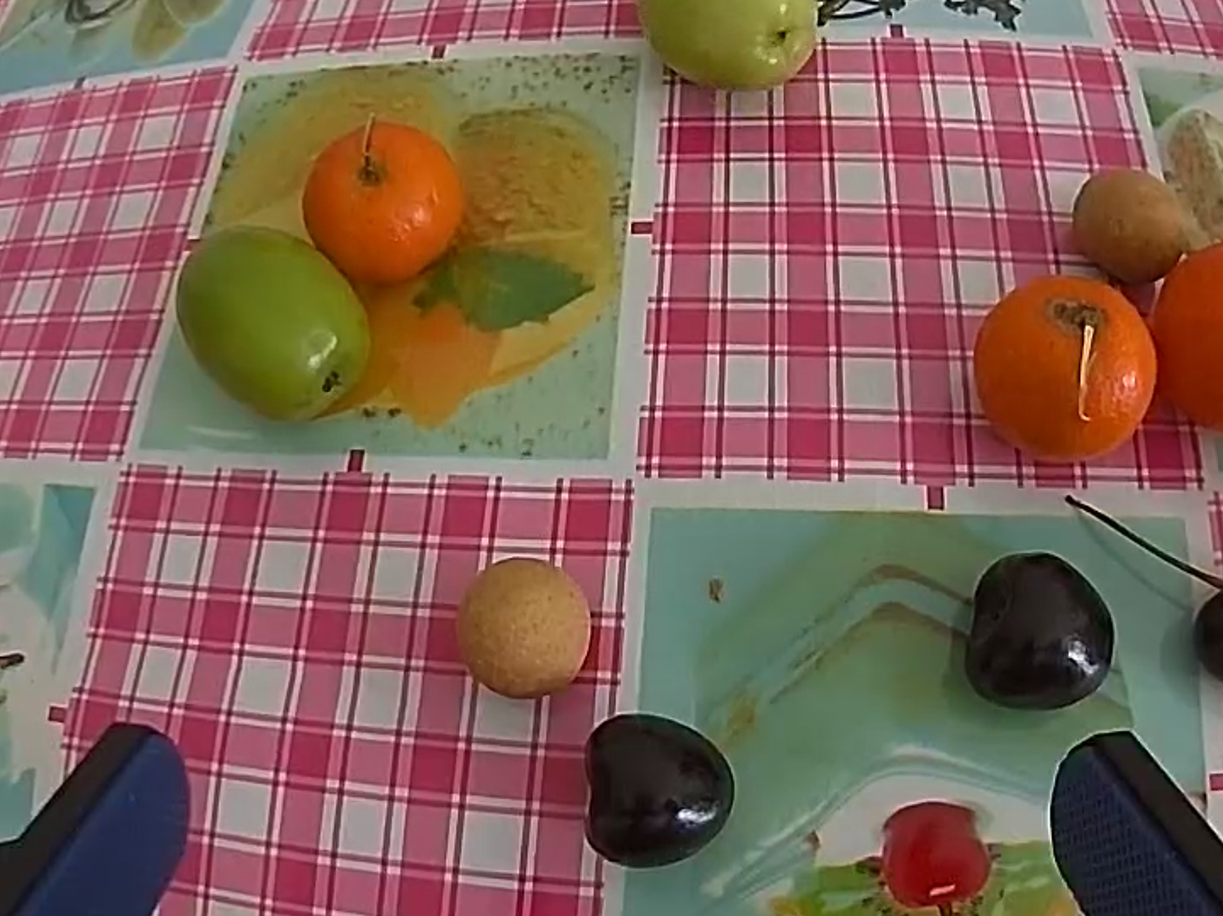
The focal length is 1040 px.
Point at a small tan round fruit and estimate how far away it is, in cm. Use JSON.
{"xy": [523, 623], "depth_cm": 18.2}
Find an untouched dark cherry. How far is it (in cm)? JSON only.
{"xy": [1040, 623], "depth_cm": 17.1}
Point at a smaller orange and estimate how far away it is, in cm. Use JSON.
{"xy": [1061, 362], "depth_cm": 17.9}
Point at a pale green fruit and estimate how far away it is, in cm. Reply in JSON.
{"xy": [730, 11], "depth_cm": 22.2}
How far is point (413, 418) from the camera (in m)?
0.226
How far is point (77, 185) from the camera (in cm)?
27.1
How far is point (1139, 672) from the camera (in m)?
0.183
